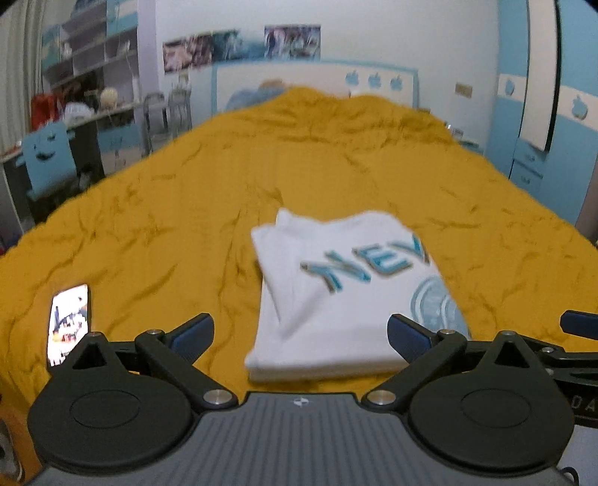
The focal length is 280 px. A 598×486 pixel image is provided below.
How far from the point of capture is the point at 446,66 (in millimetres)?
1611

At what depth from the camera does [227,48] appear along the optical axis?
1.635 meters

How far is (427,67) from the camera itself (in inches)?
64.68

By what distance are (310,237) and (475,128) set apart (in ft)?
7.586

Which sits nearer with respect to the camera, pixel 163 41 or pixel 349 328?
pixel 349 328

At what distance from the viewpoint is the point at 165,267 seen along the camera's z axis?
0.382m

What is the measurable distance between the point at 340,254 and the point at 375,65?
193.8cm

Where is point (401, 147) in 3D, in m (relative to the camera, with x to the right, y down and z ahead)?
(0.422, -0.423, 1.048)

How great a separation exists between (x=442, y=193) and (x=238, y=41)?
1.899 metres

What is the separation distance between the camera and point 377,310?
28.0cm

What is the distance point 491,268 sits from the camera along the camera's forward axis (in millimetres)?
381

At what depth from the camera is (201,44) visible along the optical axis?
1.603 m

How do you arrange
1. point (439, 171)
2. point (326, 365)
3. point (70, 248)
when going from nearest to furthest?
point (326, 365)
point (70, 248)
point (439, 171)

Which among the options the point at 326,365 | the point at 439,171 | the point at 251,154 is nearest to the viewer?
the point at 326,365

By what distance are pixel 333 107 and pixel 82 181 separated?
2.125 meters

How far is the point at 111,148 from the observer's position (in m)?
1.641

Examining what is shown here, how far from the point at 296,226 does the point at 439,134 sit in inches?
56.57

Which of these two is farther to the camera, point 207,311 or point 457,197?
point 457,197

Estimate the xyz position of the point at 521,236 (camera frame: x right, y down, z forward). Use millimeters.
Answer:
(494, -29, 473)

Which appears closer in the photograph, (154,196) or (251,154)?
(154,196)

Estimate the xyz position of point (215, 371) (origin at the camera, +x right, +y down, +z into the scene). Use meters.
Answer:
(-0.080, 0.117, 0.238)

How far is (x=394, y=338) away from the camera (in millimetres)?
129

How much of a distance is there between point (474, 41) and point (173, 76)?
246.7cm
